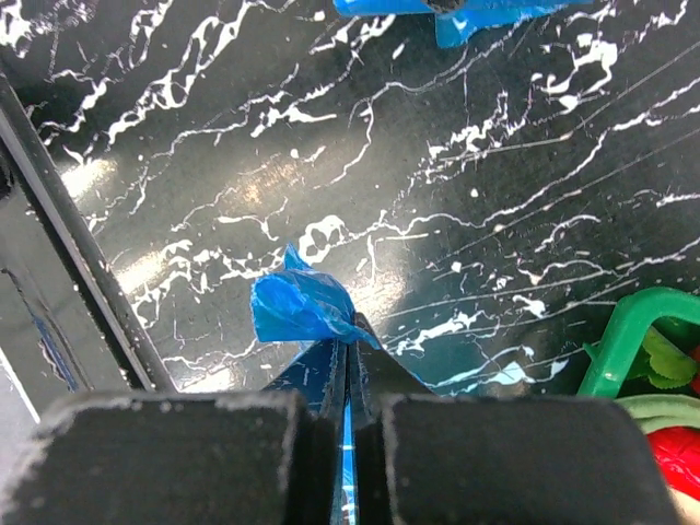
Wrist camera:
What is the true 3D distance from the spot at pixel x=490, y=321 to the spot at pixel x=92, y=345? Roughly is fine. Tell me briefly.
Around 0.34m, point to point.
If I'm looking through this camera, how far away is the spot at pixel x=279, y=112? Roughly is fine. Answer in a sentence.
The camera is 0.30m from the spot at pixel x=279, y=112.
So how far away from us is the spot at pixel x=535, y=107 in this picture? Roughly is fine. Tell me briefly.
Somewhere near 0.26m.
